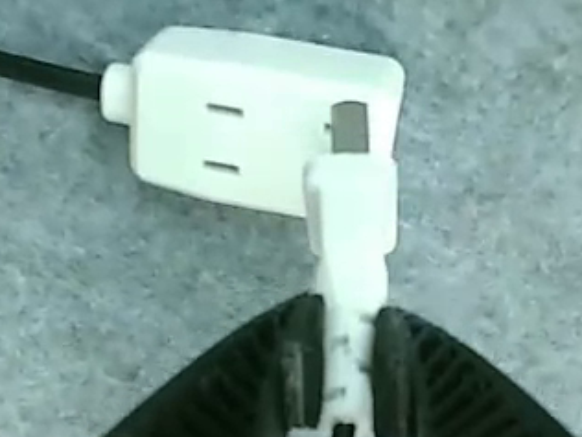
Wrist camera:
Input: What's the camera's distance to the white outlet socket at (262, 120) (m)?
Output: 0.152 metres.
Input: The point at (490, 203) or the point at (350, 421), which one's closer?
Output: The point at (350, 421).
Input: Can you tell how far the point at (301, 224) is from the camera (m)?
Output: 0.183 metres.
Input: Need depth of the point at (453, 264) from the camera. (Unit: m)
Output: 0.184 metres.
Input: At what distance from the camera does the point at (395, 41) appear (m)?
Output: 0.159 metres.
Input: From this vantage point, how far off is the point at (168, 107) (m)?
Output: 0.154 metres.
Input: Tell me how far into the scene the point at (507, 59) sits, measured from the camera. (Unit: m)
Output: 0.157 metres.
